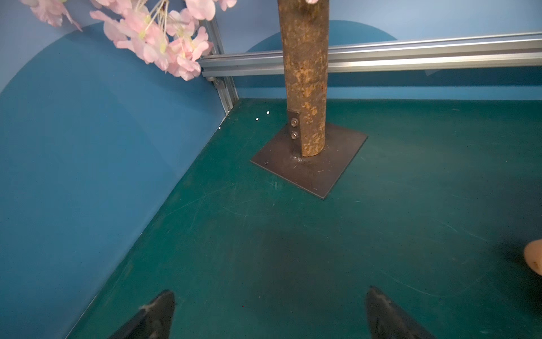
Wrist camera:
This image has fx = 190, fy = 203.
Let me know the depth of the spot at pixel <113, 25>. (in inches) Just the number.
8.2
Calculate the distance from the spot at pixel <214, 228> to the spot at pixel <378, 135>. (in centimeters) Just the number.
28.3
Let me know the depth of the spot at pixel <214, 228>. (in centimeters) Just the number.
26.1
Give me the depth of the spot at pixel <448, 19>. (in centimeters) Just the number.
29.4
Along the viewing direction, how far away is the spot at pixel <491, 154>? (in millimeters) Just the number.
245
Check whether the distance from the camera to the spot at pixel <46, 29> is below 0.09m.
no
